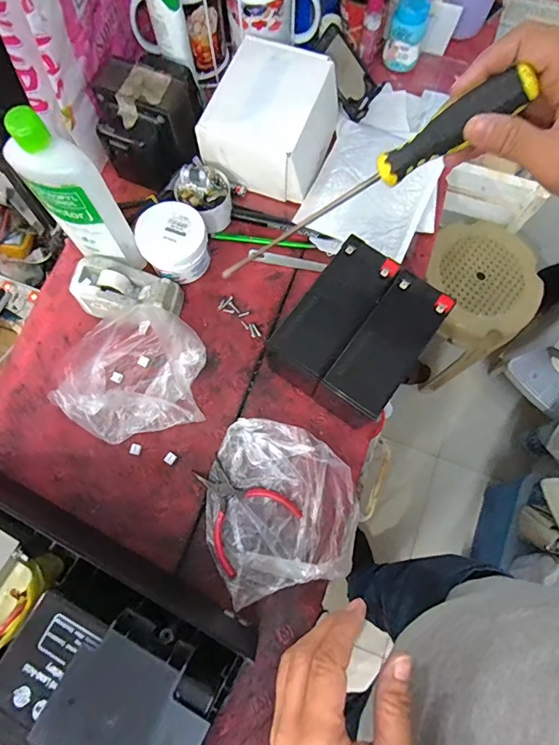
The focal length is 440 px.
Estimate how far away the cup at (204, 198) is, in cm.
52.7
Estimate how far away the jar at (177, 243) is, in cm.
51.8
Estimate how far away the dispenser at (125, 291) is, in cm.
50.7
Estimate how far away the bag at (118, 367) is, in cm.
47.9
